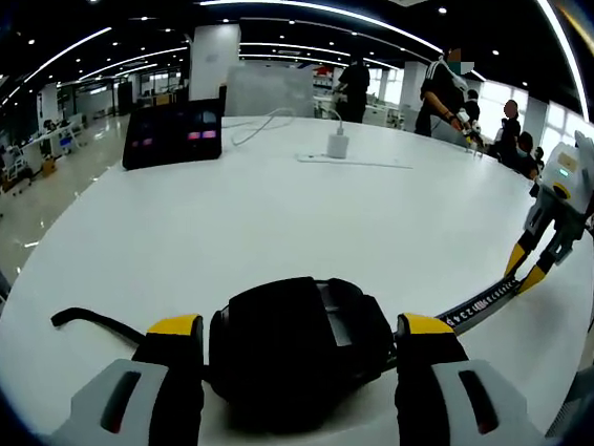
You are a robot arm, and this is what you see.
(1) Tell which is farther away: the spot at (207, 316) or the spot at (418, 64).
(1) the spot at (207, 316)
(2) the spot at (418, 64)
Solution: 2
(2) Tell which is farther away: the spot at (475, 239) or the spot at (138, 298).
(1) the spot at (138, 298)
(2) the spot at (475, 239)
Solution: 2
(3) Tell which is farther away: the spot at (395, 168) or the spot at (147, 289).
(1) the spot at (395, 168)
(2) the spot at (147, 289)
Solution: 1
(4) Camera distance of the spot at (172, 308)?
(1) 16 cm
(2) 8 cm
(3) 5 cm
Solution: 1
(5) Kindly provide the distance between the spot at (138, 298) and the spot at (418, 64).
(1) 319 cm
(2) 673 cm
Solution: 2
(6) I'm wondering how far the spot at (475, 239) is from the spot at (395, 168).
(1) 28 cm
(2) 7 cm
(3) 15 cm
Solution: 1
